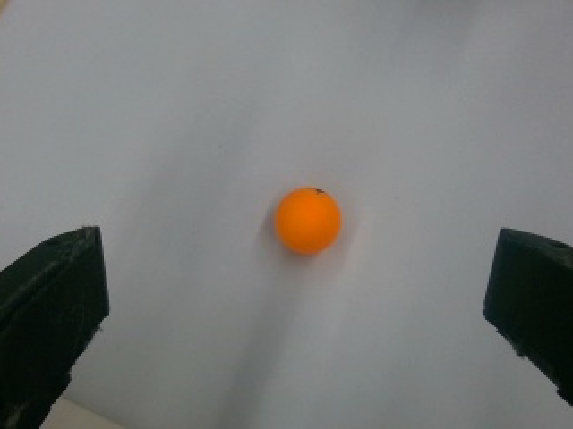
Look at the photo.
**How far into the scene is the spot at <273, 370>, counting from the camera? No need to be exact.**
That's 24 centimetres.

**Which is nearest the camera out of the spot at <484, 52> and the spot at <283, 215>?**
The spot at <283, 215> is closest.

**How far is the spot at <233, 154> from the spot at <190, 188>? No need to be exact.**
About 4 centimetres.

**Distance from the spot at <283, 215> to the spot at <253, 138>? No need to be exact.**
Somewhere around 8 centimetres.

**So how far is the spot at <484, 52> from the spot at <95, 129>? No need to be exact.**
~30 centimetres

**So how far away from us is the spot at <190, 188> in this picture? No need to be exact.**
I'd estimate 28 centimetres.

**How far away does the spot at <233, 154> sit from the point where this was shot? No need to be exact.**
About 28 centimetres.

**Taking 56 centimetres as the threshold, is the spot at <253, 138> beyond it from the camera? Yes or no?**
no

